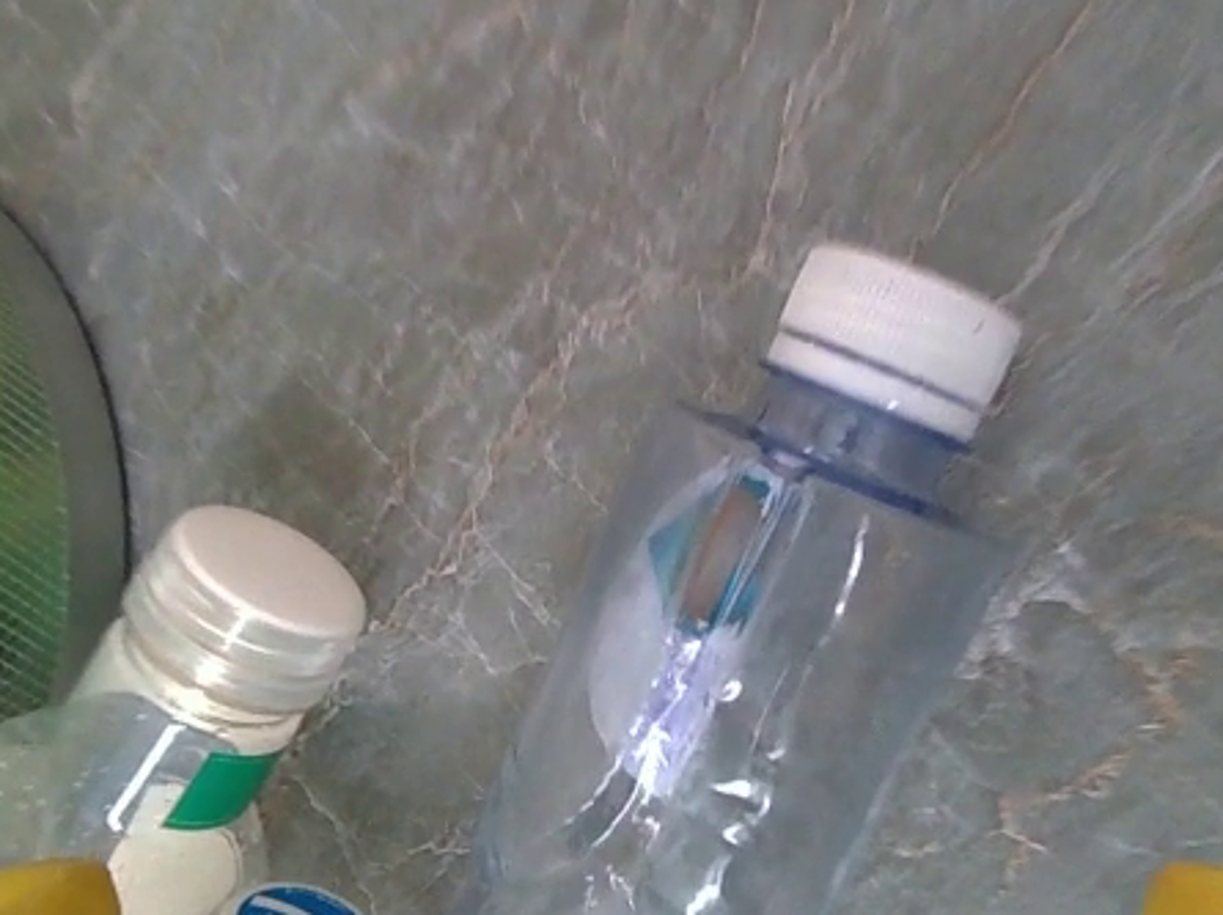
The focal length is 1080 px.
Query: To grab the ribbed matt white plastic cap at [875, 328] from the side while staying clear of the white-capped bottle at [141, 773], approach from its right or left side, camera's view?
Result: Right.
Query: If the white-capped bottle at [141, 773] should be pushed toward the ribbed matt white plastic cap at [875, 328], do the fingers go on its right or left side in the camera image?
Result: Left.
